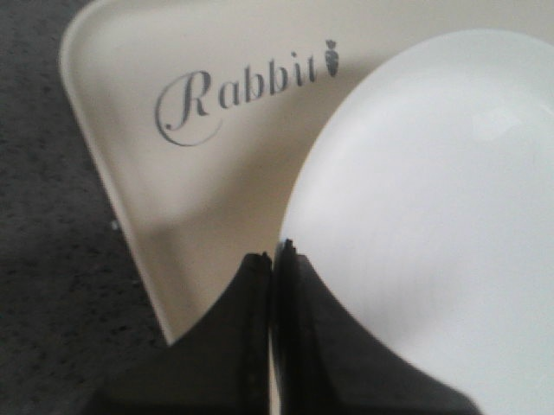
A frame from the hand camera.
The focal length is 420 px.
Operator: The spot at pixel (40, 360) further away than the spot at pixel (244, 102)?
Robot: No.
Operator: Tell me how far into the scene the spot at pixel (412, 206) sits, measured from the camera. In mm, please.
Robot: 166 mm.
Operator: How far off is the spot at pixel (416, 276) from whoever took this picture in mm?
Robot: 168 mm.
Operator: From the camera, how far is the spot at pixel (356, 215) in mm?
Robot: 159 mm.
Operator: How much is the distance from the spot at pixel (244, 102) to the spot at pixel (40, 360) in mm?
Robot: 131 mm.
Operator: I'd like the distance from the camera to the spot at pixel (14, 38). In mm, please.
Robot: 172 mm.
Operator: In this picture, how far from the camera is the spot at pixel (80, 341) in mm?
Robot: 158 mm.
